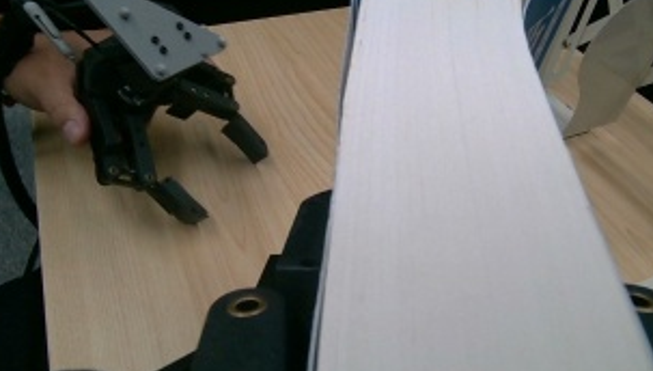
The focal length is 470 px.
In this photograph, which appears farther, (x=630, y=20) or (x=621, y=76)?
(x=621, y=76)

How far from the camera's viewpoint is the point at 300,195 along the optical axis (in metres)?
0.378

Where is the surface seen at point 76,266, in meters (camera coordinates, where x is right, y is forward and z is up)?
(-0.166, 0.330, -0.054)

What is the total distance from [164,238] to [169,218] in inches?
0.72

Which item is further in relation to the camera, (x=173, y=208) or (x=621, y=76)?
(x=621, y=76)

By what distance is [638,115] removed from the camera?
1.549 feet

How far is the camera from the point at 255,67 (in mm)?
500

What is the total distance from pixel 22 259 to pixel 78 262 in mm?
957

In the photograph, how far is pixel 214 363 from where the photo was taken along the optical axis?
0.063m

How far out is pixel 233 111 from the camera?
376 millimetres

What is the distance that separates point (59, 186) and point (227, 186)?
126 mm

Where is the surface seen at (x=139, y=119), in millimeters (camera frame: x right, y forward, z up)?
(-128, 337, 45)

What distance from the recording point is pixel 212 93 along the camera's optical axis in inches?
14.43

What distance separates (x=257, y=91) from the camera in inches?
18.56

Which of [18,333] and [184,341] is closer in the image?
[184,341]

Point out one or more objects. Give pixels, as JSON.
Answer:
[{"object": "white page block", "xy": [460, 214]}]

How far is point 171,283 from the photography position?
1.054ft
